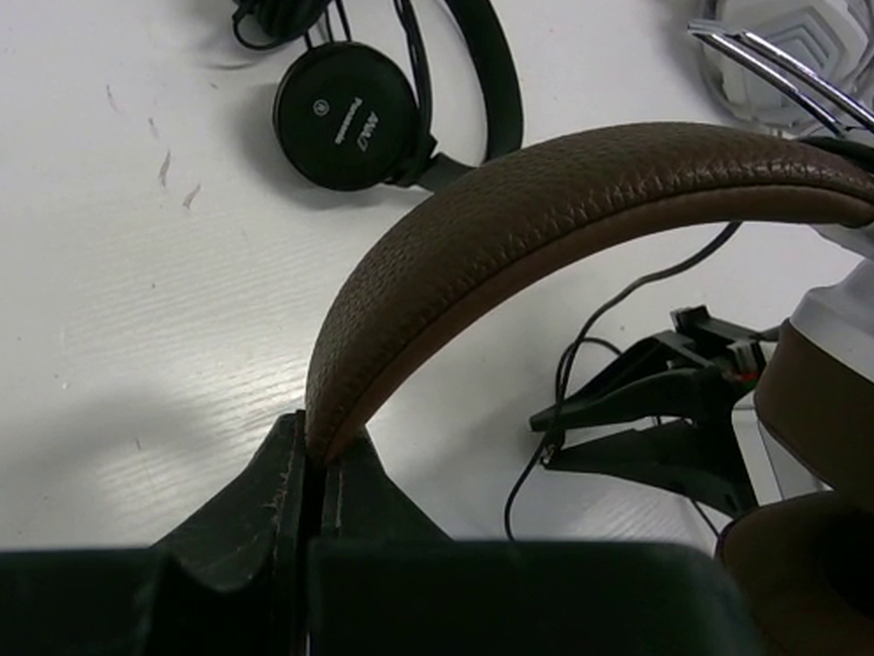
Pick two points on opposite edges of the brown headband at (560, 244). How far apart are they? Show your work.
Real span ≈ 8.2 cm
Edges: (311, 357), (796, 139)
Span in pixels = √((796 - 311)² + (357 - 139)²) = 532 px
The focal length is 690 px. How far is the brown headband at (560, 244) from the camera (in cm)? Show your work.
Distance = focal length · real span / span in pixels = 690 · 8.2 / 532 = 10.6 cm
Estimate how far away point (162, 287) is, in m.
0.306
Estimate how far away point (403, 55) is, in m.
0.397
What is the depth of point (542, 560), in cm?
3.4
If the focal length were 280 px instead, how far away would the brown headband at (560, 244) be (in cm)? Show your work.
Distance = focal length · real span / span in pixels = 280 · 8.2 / 532 = 4.3 cm
